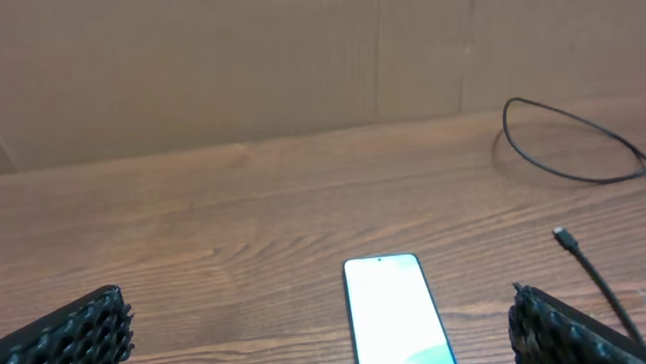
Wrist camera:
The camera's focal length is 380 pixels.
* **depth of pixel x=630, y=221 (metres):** 0.416
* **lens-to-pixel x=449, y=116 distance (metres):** 0.656
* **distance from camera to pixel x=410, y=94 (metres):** 0.638
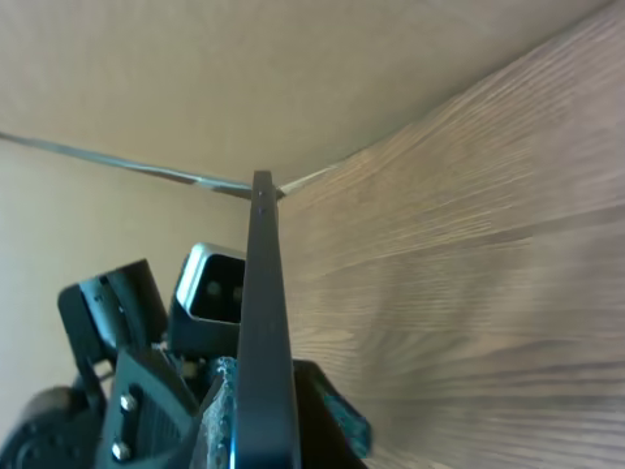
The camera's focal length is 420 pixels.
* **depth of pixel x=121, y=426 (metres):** 0.191
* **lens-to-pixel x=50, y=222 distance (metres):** 0.868
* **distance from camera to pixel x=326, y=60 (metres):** 0.445
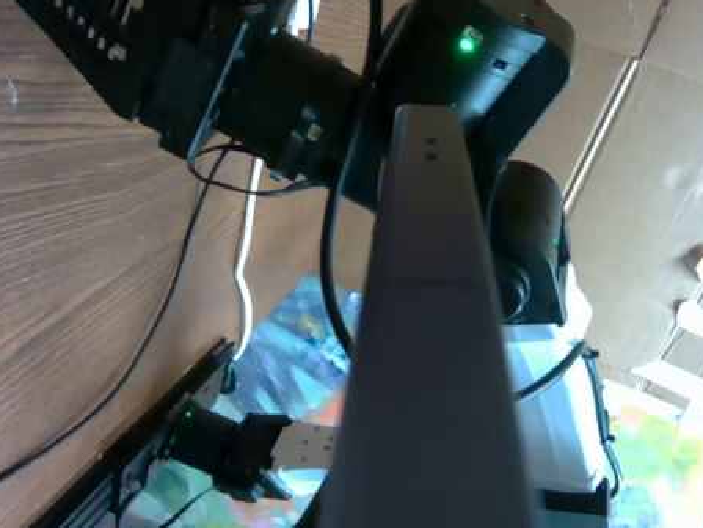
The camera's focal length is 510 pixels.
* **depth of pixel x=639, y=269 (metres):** 0.913
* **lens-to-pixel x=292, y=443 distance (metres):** 0.518
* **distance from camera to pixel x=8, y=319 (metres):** 0.327
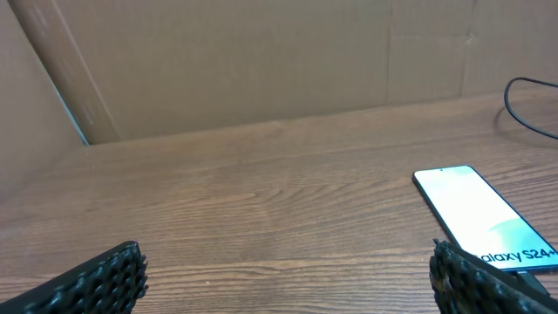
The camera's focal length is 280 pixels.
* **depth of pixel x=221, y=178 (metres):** 0.458
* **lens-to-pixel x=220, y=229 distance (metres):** 0.354
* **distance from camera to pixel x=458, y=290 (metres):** 0.078
